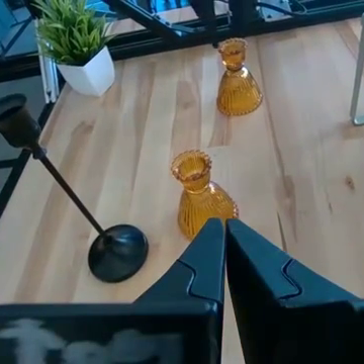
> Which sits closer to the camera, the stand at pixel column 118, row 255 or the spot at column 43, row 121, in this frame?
the stand at pixel column 118, row 255
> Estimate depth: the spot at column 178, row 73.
0.586 meters
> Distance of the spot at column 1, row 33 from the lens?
3.243 meters
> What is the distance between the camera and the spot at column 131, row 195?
0.426 meters
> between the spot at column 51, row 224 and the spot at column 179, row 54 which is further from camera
the spot at column 179, row 54
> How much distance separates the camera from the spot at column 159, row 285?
0.065 meters
